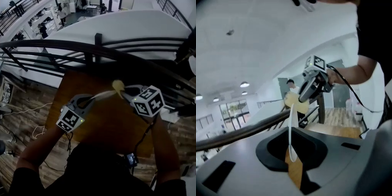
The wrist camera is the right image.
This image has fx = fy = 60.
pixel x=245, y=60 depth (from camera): 2.2 m
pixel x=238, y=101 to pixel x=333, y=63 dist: 8.2 m
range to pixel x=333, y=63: 2.5 m
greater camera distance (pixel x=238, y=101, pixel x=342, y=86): pixel x=238, y=101
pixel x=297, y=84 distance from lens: 4.1 m
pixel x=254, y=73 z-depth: 3.6 m
